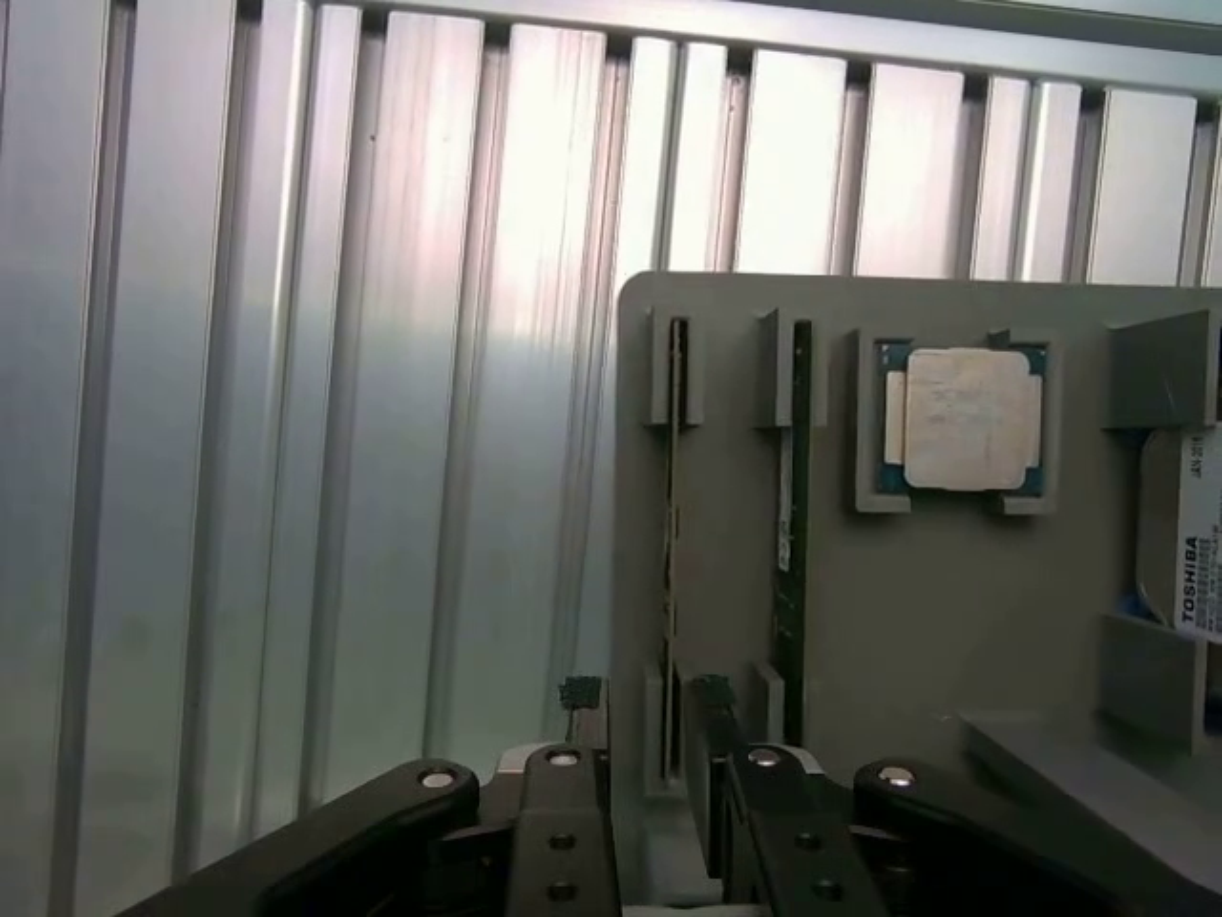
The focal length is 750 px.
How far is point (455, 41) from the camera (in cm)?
24.4
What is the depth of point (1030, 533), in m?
0.243
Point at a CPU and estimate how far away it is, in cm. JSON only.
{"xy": [963, 423], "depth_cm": 22.9}
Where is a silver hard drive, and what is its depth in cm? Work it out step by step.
Pixel: (1192, 554)
Edges: (1178, 430), (1178, 629)
Size in pixels = 629 − 430 = 199 px
True size ≈ 5.9 cm
Distance from the camera = focal length × true size / size in pixels = 750 × 5.9 / 199 = 22.2 cm
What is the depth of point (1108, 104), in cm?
25.0
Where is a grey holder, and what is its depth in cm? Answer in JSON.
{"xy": [898, 631], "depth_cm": 24.2}
